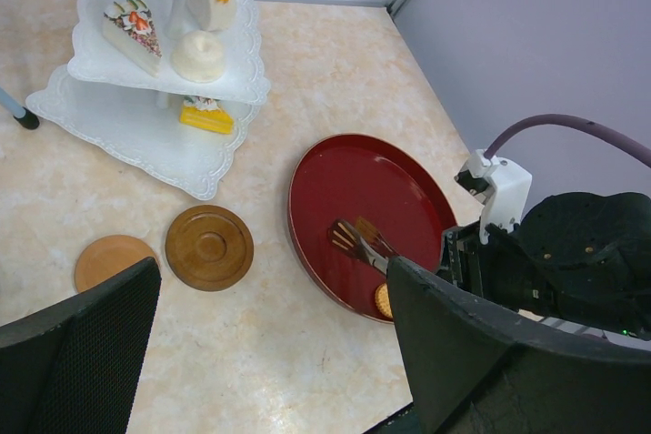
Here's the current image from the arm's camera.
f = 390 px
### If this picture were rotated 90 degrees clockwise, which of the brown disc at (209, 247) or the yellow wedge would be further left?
the brown disc

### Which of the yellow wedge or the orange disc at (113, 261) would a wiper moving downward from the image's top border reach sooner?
the yellow wedge

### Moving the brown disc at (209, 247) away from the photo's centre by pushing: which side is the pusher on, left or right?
right

